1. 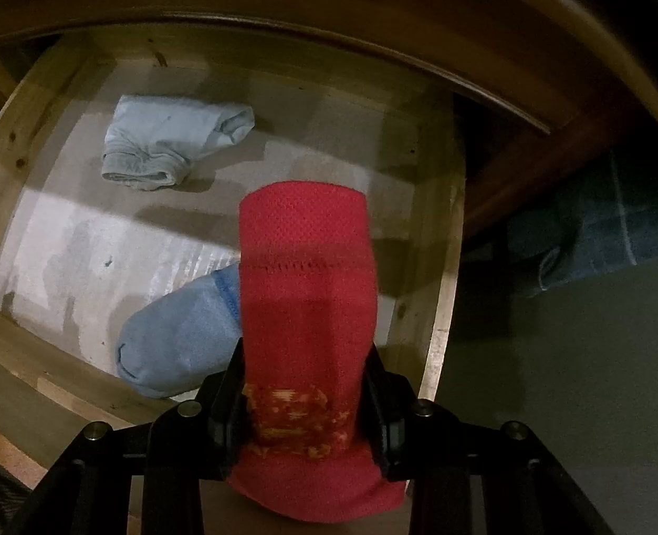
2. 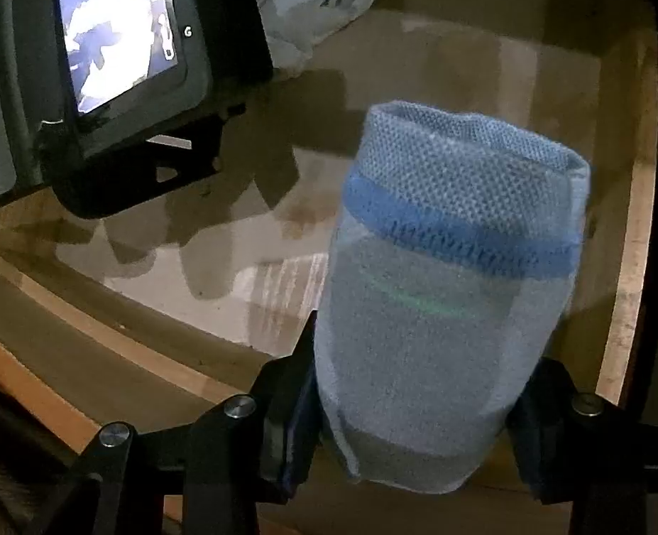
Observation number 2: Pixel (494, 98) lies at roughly 0.207m from the camera.
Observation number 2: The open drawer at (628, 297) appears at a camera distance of 0.123m.
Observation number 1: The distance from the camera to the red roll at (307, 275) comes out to 0.088m.
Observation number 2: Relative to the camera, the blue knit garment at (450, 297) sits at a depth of 0.070m.
